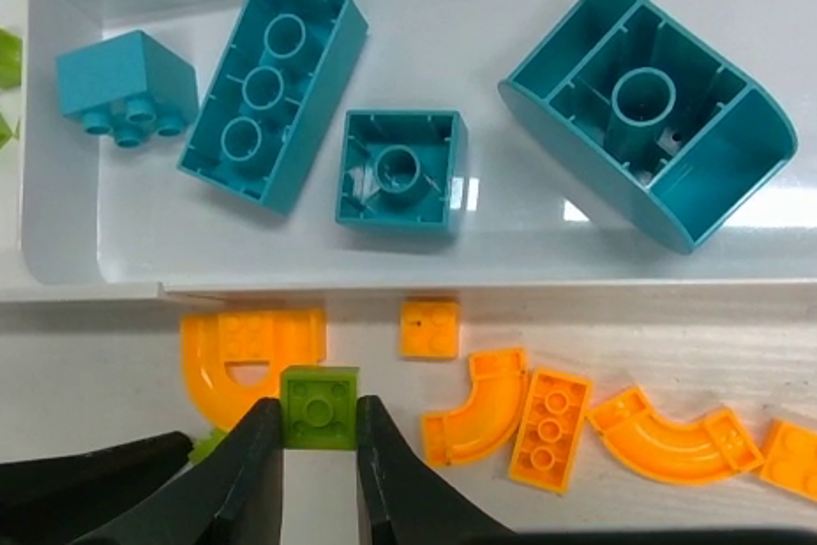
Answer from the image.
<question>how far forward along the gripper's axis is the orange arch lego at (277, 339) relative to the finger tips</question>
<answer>57mm</answer>
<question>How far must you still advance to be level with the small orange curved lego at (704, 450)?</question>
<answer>9mm</answer>
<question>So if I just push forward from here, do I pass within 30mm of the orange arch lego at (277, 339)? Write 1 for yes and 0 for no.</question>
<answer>0</answer>
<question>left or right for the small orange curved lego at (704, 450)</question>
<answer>right</answer>
